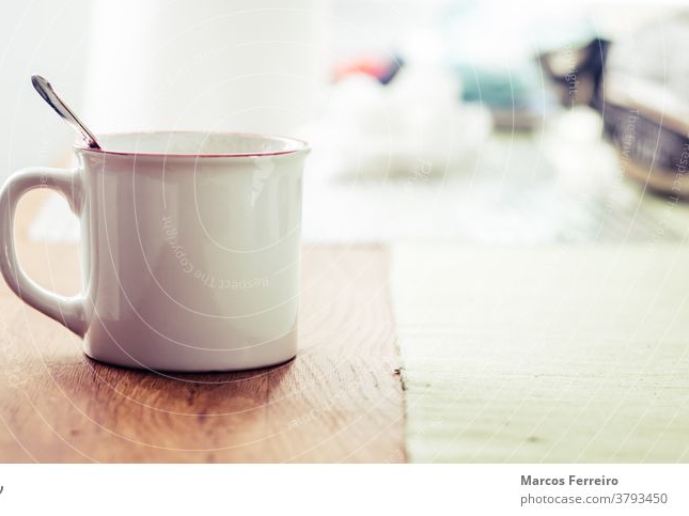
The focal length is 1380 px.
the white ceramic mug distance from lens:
50.4 cm
